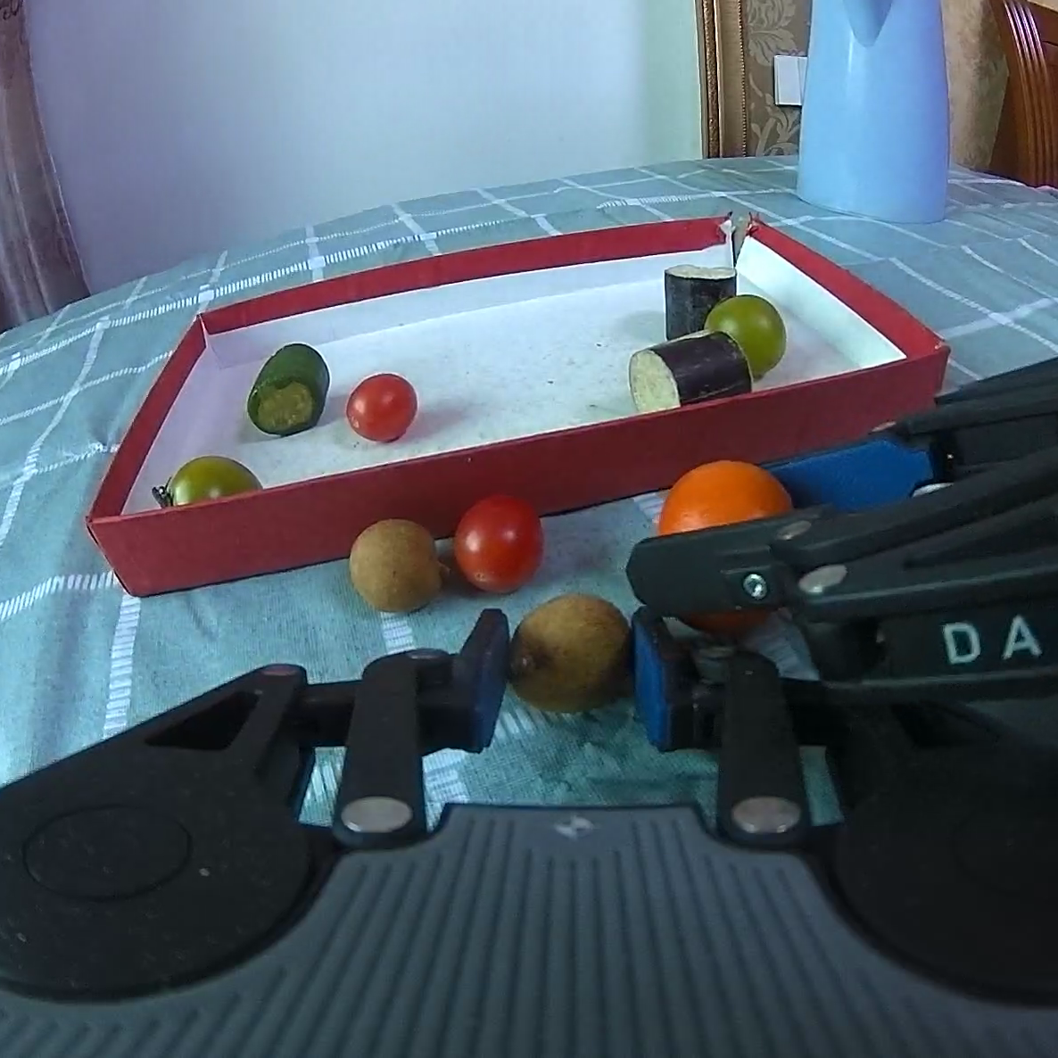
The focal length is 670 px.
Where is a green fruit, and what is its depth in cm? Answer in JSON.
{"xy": [757, 326], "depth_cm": 26.5}
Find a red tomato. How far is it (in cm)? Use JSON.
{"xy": [500, 536], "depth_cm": 17.9}
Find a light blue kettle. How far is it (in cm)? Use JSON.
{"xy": [876, 73], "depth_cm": 45.6}
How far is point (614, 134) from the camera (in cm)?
107.2
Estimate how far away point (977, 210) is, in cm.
55.7
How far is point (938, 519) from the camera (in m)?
0.089
